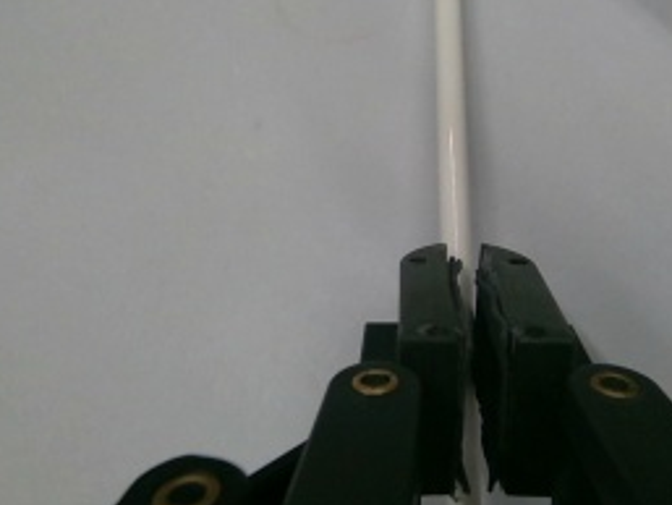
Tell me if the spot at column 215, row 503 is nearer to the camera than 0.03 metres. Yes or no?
no
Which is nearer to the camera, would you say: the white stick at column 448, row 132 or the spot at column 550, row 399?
the spot at column 550, row 399
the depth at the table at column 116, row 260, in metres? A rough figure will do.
I'd say 0.13 metres.
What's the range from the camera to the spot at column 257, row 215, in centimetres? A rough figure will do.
Its depth is about 14 centimetres.
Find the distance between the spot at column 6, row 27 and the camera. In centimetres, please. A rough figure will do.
17 centimetres or so.
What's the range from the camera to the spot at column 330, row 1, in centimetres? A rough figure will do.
Estimated at 16 centimetres.
